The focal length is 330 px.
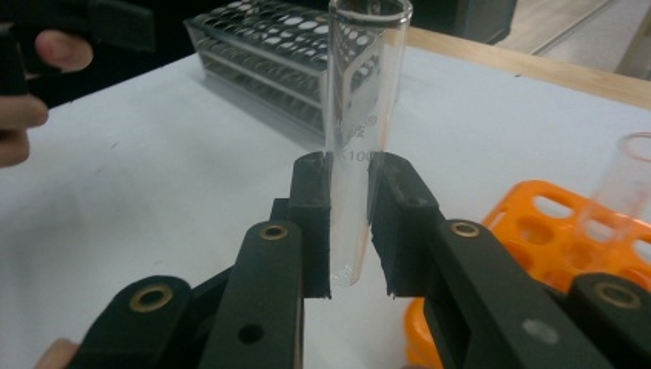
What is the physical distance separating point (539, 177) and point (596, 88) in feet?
0.663

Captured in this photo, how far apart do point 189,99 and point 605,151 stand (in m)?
0.422

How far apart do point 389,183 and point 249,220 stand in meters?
0.188

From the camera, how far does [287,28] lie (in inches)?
13.23

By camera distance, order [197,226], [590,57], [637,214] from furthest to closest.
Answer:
[590,57], [197,226], [637,214]

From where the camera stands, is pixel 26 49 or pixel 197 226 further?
pixel 197 226

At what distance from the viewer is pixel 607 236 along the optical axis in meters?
0.139

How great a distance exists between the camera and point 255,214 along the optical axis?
260 mm

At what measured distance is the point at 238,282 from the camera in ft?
0.194

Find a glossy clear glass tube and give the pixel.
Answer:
[356, 145]

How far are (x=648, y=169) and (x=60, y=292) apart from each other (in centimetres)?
31.9

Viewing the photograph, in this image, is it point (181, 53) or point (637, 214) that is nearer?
point (637, 214)

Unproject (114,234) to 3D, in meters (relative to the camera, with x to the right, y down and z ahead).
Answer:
(-0.165, 0.039, 0.260)

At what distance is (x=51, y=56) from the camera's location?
18.9 centimetres

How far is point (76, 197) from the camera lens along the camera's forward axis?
29.7 centimetres

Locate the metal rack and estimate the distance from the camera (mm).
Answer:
(284, 53), 293 mm

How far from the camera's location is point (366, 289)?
205 millimetres

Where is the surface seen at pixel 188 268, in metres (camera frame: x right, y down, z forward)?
(-0.095, 0.058, 0.230)

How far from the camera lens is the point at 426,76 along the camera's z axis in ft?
1.264
